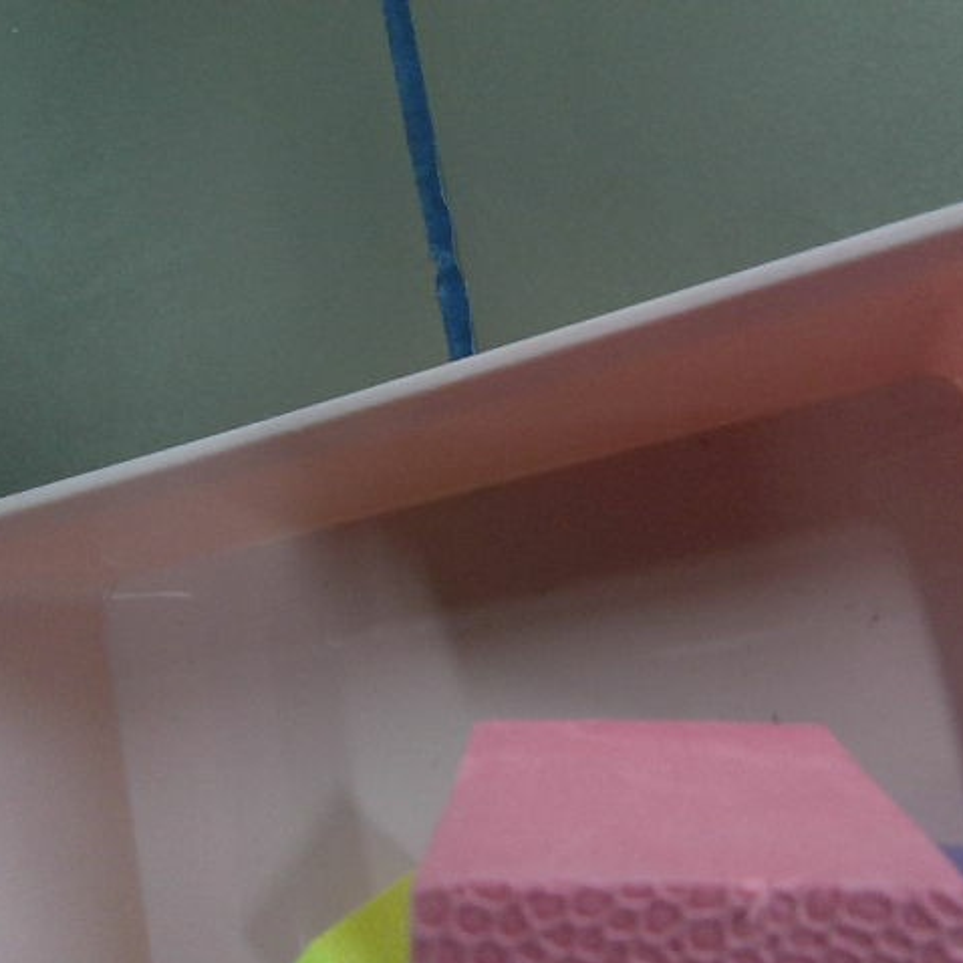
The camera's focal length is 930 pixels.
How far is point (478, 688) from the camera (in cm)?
29.3
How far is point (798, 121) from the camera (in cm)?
27.5
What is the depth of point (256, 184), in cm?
33.7
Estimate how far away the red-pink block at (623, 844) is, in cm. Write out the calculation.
Actual size ≈ 5.3 cm
Endpoints: (432, 844), (931, 844)
Size in pixels = 931 - 432 = 499 px
Distance from the camera = focal length × actual size / size in pixels = 930 × 5.3 / 499 = 9.9 cm
